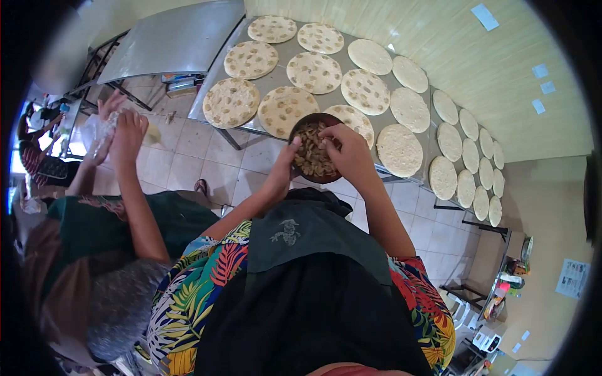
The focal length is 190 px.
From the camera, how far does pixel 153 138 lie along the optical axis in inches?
13.04

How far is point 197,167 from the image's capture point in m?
1.268

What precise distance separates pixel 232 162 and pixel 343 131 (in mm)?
1155

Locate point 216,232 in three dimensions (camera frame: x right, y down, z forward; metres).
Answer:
(-0.168, 0.067, 0.335)

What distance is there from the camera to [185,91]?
1159 millimetres

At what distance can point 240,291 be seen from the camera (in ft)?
0.558

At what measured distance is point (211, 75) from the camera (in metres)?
0.575

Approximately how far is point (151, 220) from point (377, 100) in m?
0.779

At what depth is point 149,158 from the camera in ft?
3.961

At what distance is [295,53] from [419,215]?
5.044 ft

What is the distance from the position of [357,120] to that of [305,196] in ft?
1.099

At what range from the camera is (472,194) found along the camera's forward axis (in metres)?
0.752

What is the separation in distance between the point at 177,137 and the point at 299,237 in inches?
60.25

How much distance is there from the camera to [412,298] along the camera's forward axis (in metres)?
0.185

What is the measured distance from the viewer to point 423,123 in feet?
2.105

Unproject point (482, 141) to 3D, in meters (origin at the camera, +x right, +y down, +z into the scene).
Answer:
(1.091, -0.348, 0.764)

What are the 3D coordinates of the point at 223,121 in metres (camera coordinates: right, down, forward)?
(-0.265, -0.248, 0.551)
